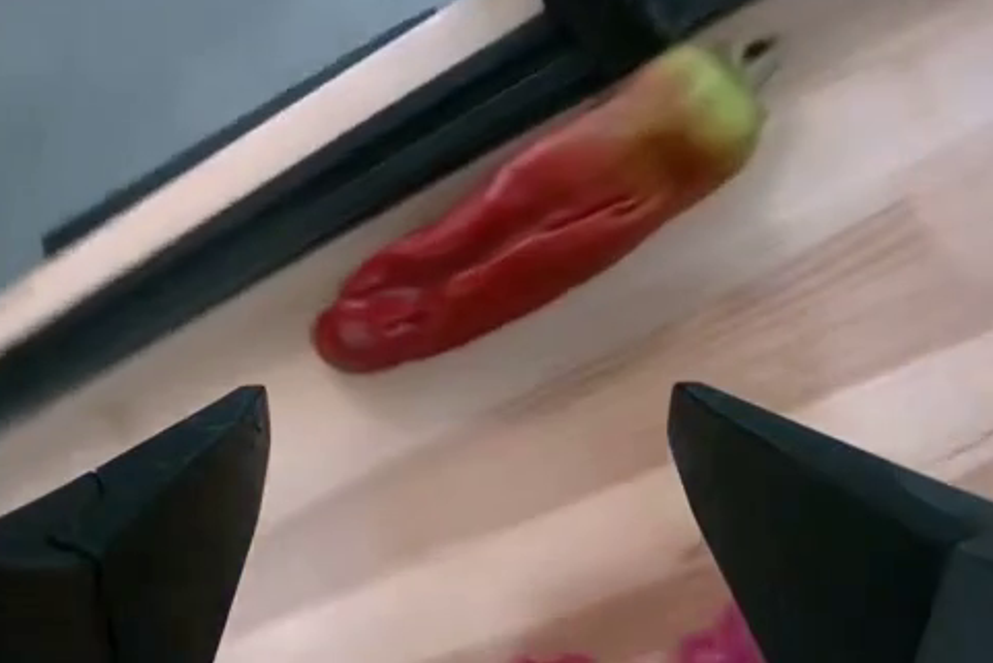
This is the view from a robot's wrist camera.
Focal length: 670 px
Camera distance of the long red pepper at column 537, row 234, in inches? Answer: 6.3
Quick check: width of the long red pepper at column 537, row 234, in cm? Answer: 3.5
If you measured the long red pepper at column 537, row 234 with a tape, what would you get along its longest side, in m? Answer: 0.124
